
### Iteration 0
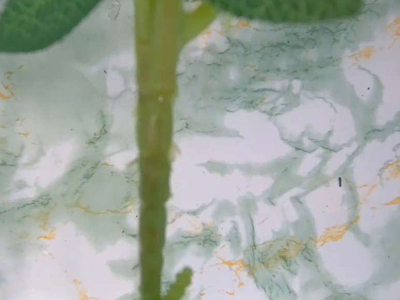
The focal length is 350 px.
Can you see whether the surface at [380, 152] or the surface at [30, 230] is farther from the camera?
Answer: the surface at [380, 152]
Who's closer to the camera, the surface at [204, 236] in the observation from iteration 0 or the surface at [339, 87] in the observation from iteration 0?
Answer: the surface at [204, 236] in the observation from iteration 0

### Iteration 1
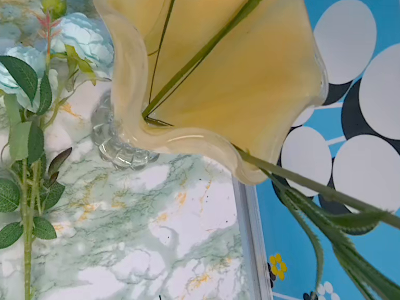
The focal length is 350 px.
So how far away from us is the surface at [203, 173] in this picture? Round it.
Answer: 45 centimetres
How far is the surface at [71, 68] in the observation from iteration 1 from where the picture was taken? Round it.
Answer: 36 centimetres
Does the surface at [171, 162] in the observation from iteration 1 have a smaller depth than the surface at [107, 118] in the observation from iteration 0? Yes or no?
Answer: no
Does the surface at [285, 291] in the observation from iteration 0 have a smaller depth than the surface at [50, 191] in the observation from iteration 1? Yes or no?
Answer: yes
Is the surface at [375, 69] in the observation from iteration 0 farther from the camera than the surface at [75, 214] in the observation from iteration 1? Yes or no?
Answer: no
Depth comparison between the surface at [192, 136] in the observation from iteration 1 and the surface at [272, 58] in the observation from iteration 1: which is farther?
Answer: the surface at [272, 58] in the observation from iteration 1
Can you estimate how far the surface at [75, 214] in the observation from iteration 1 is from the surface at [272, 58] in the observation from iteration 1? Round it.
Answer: 25 centimetres
